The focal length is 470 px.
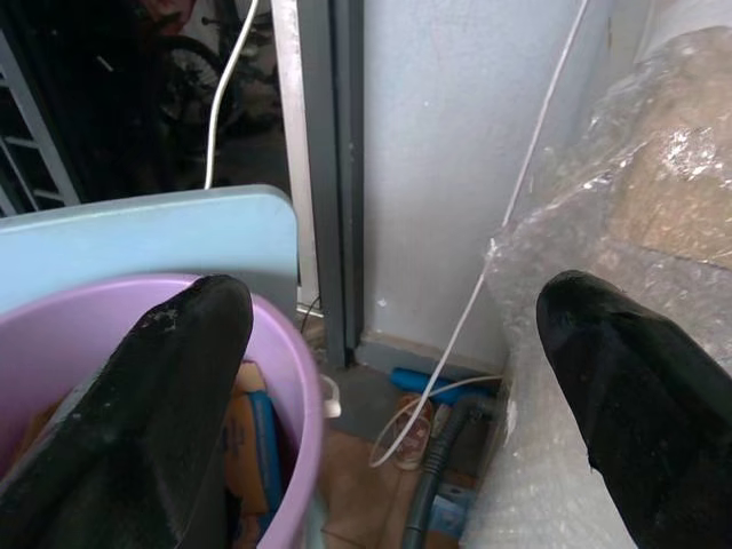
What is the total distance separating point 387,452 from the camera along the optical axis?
0.931 metres

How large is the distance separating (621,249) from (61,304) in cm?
46.6

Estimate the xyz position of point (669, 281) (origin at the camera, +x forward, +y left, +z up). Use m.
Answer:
(0.157, -0.102, -0.002)

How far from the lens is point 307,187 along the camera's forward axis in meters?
0.974

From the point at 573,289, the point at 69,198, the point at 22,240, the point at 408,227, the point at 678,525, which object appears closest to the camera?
the point at 678,525

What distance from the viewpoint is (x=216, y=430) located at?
0.083 metres

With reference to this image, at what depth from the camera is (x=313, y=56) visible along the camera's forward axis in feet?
2.264

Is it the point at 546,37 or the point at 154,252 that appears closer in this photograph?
the point at 154,252

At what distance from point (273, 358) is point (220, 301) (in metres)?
0.338

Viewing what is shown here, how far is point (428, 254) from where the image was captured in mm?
885

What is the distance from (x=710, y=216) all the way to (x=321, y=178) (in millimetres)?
714

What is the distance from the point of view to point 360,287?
3.231ft

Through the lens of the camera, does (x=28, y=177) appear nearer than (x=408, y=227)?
No

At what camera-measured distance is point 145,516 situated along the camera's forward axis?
6.0 cm

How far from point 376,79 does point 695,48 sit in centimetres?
62.8

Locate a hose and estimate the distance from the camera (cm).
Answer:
(442, 456), 90.6 cm

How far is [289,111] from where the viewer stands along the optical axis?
89.9cm

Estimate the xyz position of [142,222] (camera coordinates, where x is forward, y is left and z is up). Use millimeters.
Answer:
(439, 215, 49)
